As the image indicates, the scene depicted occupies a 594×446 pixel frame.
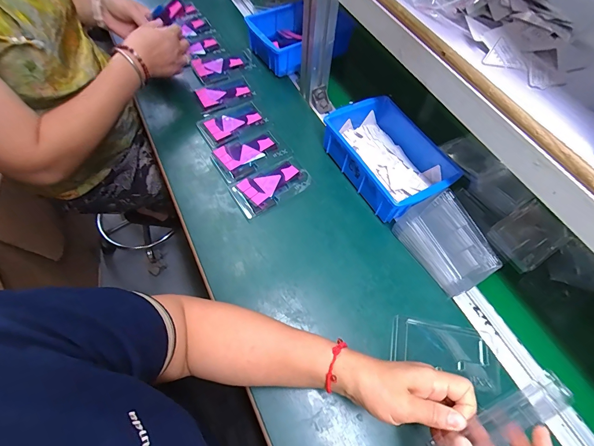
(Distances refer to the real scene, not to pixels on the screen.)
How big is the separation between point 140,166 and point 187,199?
295mm

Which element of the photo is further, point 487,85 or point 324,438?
point 324,438

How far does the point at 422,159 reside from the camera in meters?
0.541

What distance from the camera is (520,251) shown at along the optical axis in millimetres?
468

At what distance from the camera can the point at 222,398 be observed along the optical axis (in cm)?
43.4

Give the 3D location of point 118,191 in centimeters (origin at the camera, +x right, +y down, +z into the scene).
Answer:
(-40.3, -7.0, 73.1)

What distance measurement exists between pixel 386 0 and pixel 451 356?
46.4 centimetres

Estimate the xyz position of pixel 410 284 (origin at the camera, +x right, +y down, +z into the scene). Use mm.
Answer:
(162, 87, 460)

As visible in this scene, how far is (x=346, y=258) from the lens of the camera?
0.473 m

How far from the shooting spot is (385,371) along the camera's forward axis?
0.312 metres

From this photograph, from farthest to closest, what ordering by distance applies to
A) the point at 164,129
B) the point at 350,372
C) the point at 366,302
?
1. the point at 164,129
2. the point at 366,302
3. the point at 350,372

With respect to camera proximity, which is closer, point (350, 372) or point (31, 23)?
point (350, 372)

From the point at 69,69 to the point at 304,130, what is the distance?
41.3 centimetres

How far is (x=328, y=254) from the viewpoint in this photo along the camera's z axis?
476 millimetres

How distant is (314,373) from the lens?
33.7 cm

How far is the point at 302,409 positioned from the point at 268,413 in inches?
1.55

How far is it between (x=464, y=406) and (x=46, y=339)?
338mm

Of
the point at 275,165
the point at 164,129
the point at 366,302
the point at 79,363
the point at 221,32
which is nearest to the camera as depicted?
the point at 79,363

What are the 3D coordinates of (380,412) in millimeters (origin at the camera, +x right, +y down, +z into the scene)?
(76, 174, 297)

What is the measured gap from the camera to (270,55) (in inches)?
25.21

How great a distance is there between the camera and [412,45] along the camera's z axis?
422mm

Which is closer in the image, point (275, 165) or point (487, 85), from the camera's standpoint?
point (487, 85)

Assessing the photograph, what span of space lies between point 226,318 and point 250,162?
0.896 feet
